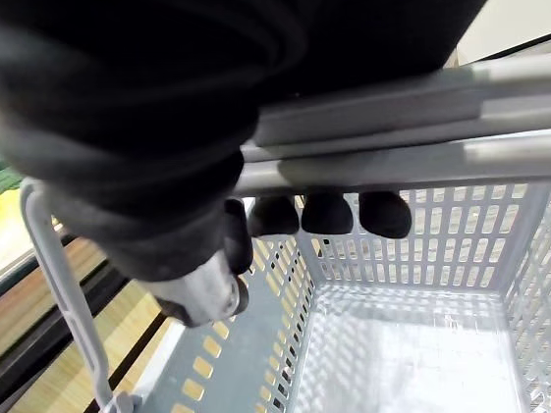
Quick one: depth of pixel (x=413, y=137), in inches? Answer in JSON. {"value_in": 3.3}
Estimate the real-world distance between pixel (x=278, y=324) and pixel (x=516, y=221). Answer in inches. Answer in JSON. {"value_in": 9.5}
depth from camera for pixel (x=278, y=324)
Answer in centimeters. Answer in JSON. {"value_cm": 30.2}
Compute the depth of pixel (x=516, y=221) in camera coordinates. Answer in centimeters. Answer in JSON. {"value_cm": 26.8}
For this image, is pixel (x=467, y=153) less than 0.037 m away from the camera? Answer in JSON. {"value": false}
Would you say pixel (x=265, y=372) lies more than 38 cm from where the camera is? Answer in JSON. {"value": false}
